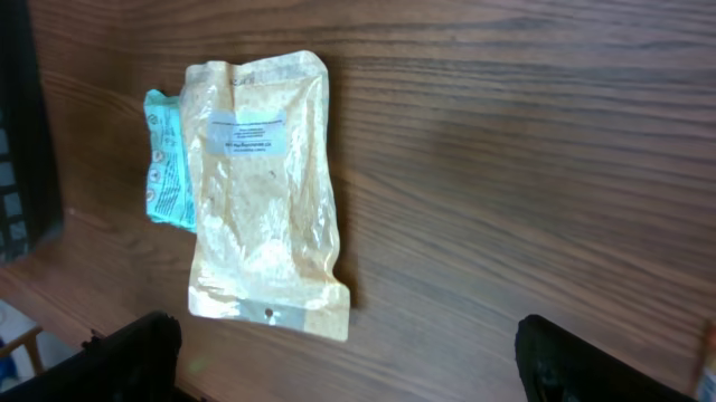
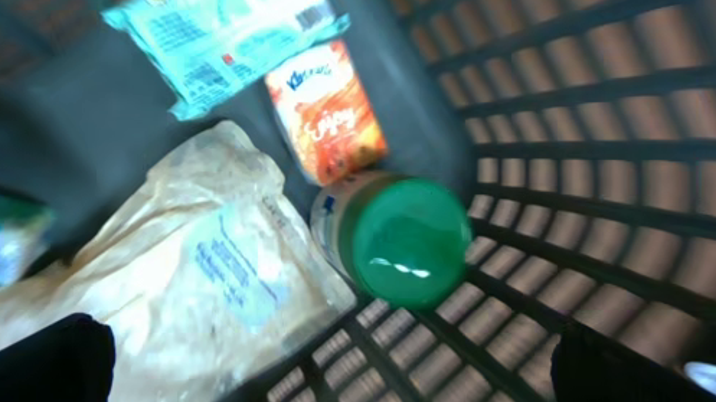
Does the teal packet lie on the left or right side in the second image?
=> Left
